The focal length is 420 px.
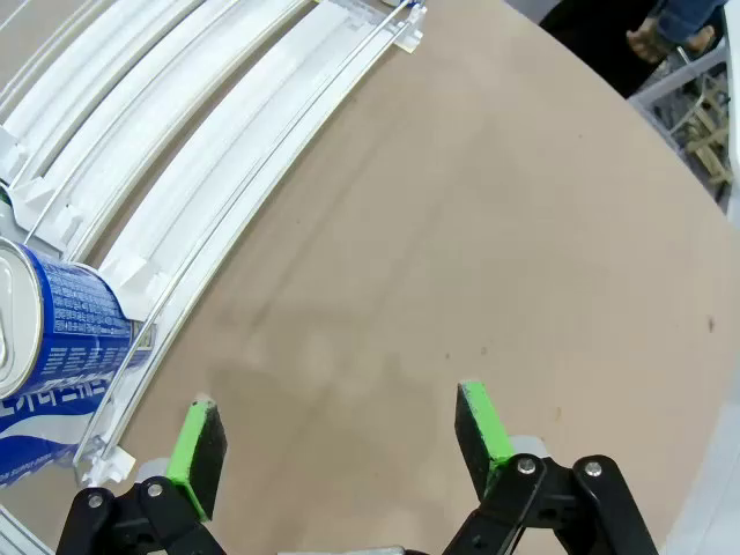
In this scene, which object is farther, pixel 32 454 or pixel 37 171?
pixel 37 171

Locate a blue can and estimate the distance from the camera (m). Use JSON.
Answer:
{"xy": [58, 335], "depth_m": 0.105}

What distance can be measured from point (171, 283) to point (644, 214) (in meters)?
0.390

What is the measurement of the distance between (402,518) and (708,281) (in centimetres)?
38.6

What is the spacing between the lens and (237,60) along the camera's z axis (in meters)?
0.255

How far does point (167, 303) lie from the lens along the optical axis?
0.225 meters

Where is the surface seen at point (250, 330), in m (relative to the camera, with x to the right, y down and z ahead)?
(-0.072, 0.025, 0.242)

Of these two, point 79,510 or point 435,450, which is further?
point 435,450

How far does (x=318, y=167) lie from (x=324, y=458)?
185 millimetres

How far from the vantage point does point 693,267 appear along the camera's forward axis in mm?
339

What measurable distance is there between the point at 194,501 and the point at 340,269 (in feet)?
0.603

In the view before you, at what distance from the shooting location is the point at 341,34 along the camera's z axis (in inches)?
10.91

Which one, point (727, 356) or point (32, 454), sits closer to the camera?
point (32, 454)

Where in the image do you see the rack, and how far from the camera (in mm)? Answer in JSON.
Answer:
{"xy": [231, 127], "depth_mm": 248}

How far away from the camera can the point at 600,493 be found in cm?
7.7

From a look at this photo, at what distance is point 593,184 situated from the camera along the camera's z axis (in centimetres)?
31.7

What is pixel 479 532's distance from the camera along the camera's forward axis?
0.071 metres

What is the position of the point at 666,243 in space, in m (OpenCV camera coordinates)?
(0.283, -0.042, 0.331)

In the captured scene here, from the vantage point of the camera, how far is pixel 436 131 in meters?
0.288
